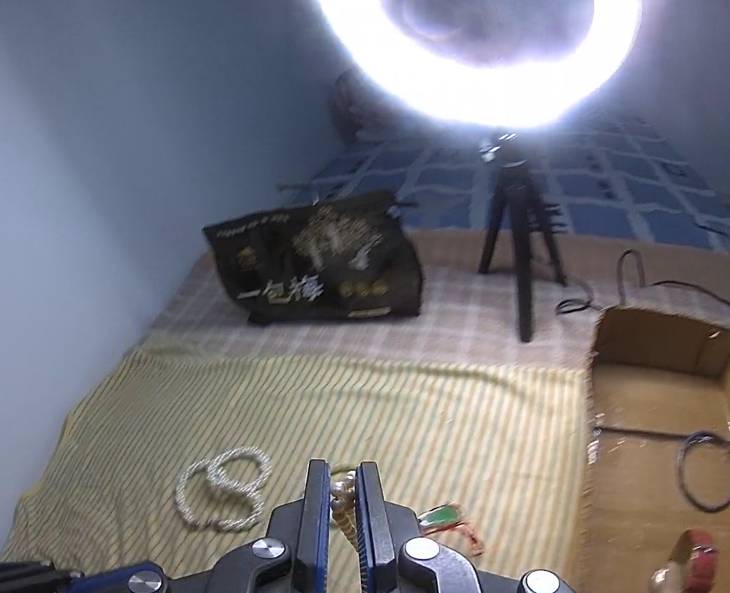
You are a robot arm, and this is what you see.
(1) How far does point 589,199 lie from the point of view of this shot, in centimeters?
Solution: About 64.1 cm
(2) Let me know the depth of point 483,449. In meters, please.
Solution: About 0.299 m
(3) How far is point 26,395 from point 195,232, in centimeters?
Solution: About 41.9 cm
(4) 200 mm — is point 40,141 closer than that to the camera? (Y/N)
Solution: N
